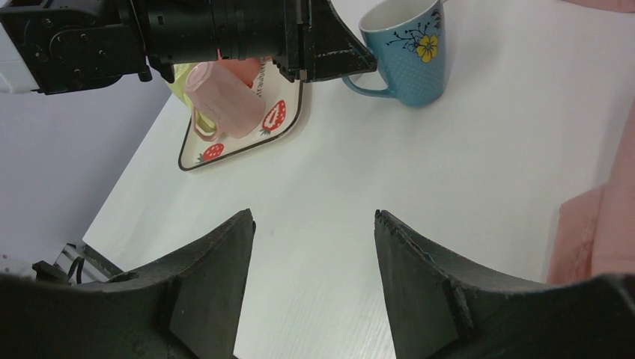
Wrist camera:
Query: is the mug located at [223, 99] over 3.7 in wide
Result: Yes
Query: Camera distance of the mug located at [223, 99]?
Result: 48.2 cm
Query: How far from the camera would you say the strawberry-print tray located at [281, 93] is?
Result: 54.2 cm
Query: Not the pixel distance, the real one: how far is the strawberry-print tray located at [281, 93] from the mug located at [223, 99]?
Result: 10.3 cm
